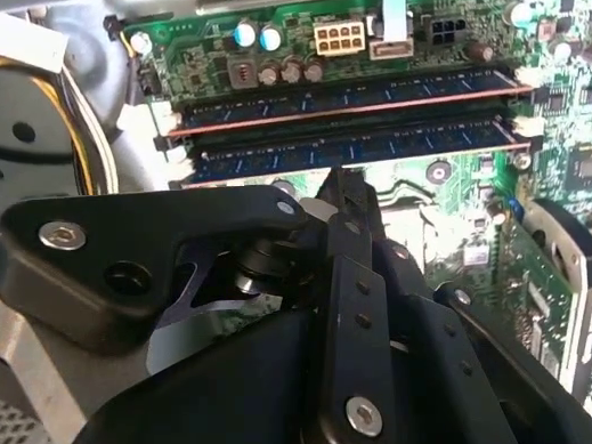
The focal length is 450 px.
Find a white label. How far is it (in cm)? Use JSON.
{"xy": [17, 39], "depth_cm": 15.3}
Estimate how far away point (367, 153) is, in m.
0.179
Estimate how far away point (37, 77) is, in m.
0.183
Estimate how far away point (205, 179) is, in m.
0.178
